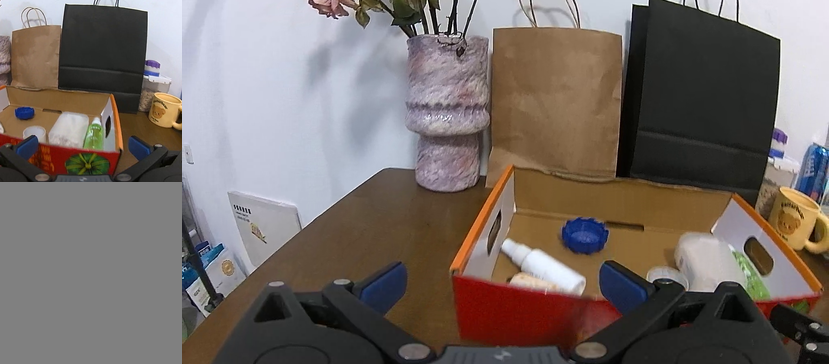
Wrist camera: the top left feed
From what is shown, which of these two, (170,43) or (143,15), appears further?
(170,43)

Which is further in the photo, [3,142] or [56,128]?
[56,128]

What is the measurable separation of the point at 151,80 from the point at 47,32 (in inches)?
14.90

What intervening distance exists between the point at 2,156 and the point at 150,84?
0.433 m

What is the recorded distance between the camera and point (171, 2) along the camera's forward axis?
423mm

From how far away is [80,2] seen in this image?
1.478 ft

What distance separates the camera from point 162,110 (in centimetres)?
35.0

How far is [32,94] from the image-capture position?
388 mm

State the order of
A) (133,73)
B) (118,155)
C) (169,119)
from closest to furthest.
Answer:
(118,155) → (169,119) → (133,73)

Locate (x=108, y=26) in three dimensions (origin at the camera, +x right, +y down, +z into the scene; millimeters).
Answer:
(53, -190, 375)

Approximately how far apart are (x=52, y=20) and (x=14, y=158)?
527mm

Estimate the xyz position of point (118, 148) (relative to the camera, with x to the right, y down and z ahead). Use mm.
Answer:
(35, 70, 157)

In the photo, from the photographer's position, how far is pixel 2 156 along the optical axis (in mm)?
67

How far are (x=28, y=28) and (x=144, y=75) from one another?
43.2 cm

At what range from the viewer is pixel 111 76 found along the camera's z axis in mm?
410

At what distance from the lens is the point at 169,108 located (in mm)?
338

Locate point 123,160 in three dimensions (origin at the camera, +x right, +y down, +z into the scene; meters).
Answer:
(0.062, 0.128, 0.229)

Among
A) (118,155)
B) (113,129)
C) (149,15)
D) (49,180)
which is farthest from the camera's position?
(149,15)

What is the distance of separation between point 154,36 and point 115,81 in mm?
268

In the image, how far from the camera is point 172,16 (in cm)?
44.3

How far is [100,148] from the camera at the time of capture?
218 millimetres

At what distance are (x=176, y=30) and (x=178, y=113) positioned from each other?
0.355m

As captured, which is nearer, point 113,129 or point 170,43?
point 113,129
